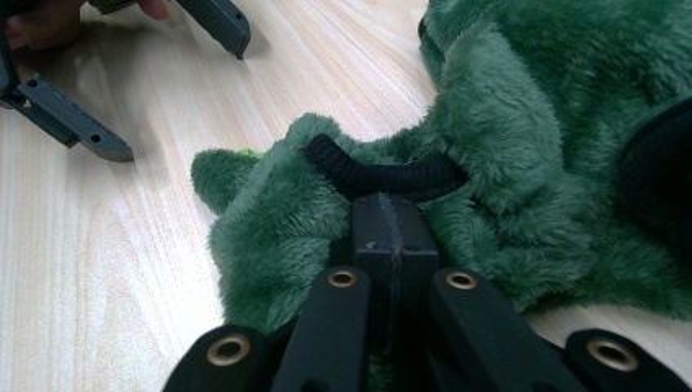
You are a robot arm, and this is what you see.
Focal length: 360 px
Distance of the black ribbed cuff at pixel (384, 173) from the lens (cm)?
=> 9.7 cm
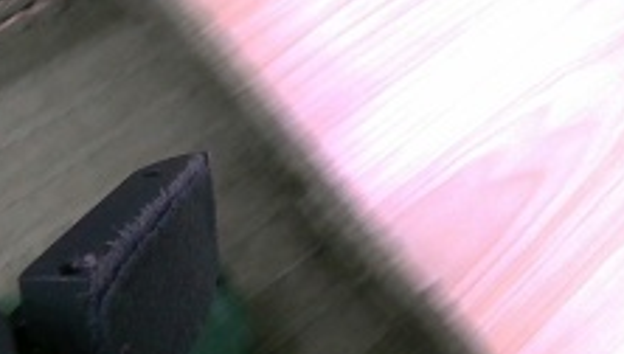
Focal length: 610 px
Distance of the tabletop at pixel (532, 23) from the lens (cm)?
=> 30.5 cm
